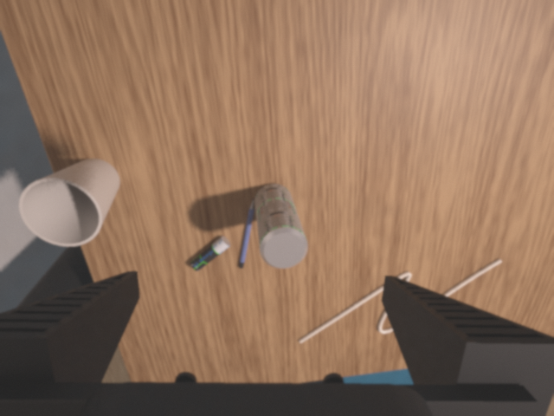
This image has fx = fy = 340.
From where the picture was taken, the pen at (247, 235) is about 50.2 cm away.
In this image, the depth of the cup at (68, 204) is roughly 42.0 cm.
Between the surface at (311, 248) and the can at (279, 228), the one lying at greater depth is the surface at (311, 248).
Looking through the camera, the surface at (222, 77) is about 41.2 cm away.
